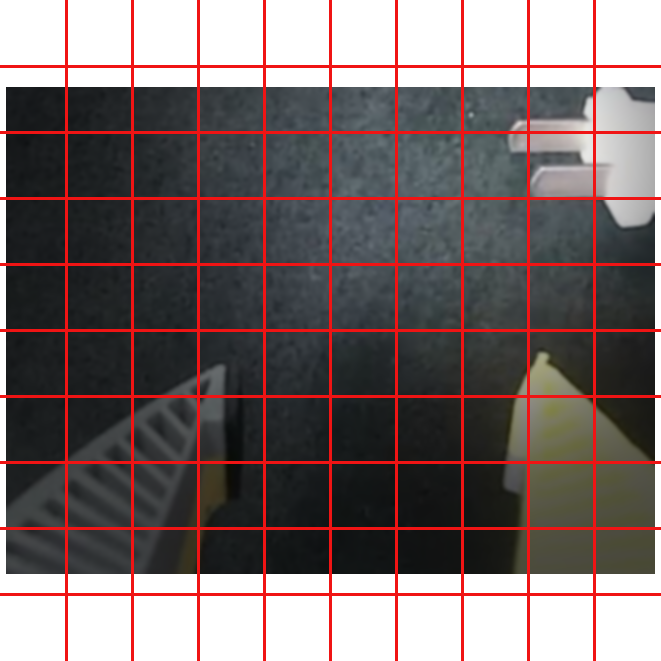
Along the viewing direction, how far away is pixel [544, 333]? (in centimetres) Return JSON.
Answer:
{"result_cm": 15.0}
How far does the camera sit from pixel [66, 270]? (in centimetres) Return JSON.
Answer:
{"result_cm": 15.2}
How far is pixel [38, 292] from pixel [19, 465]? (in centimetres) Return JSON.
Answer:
{"result_cm": 3.1}
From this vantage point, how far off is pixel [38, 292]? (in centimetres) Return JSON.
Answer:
{"result_cm": 15.3}
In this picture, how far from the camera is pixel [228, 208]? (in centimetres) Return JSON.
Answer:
{"result_cm": 15.1}
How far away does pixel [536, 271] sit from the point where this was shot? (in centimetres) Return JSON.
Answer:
{"result_cm": 15.0}
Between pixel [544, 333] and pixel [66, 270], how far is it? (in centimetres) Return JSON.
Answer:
{"result_cm": 8.6}
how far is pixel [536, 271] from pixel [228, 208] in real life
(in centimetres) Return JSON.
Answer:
{"result_cm": 5.6}
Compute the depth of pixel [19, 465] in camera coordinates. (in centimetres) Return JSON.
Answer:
{"result_cm": 15.3}
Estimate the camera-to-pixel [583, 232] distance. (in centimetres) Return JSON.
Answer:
{"result_cm": 15.0}
